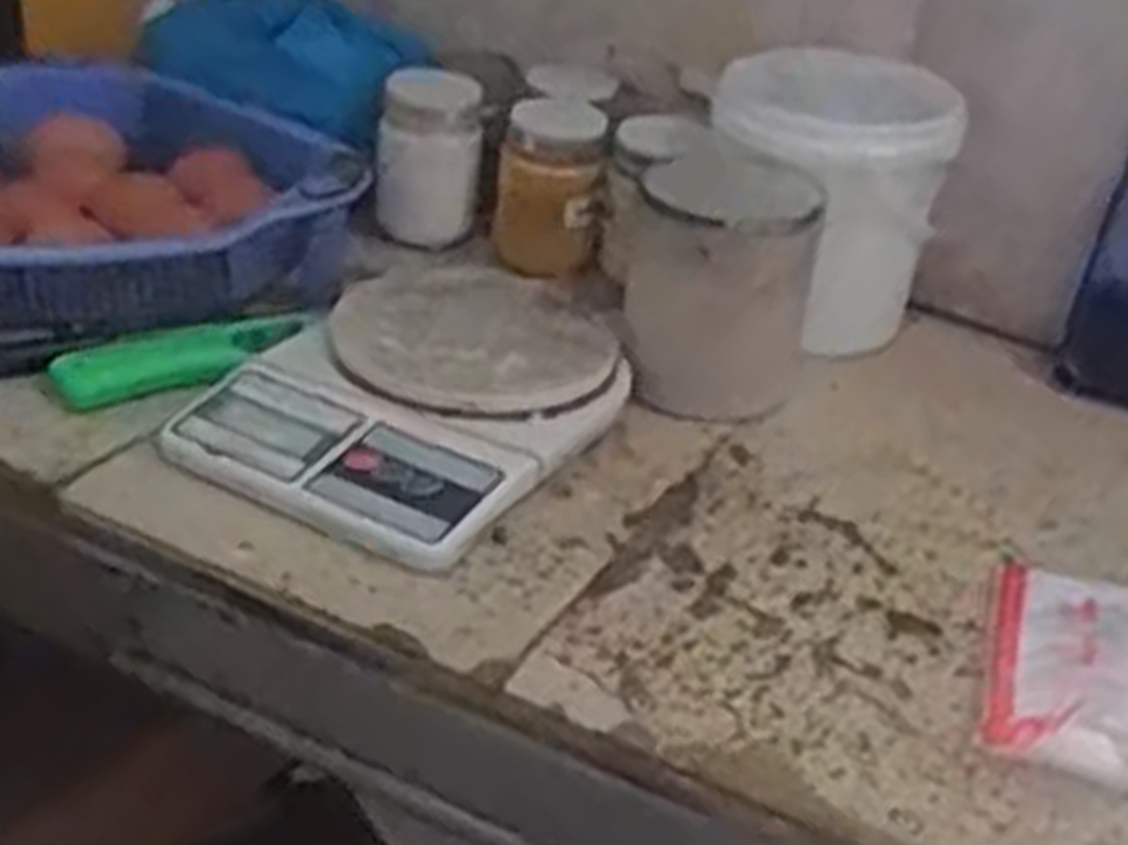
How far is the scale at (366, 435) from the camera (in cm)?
69.9
